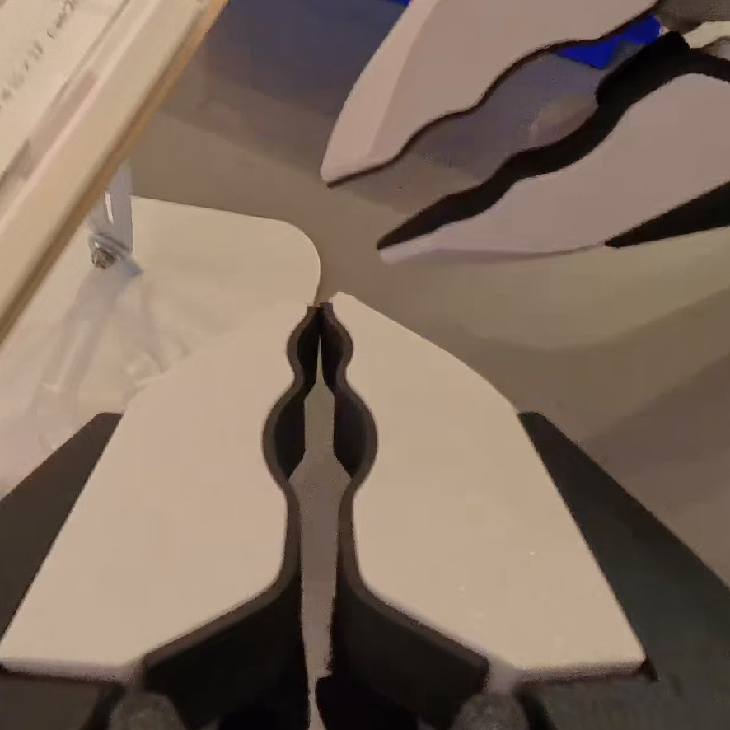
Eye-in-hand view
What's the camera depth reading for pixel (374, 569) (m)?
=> I'd estimate 0.072 metres.
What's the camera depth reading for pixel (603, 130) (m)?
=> I'd estimate 0.149 metres.
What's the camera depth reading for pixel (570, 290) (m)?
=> I'd estimate 0.324 metres.
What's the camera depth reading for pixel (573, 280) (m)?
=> I'd estimate 0.326 metres.
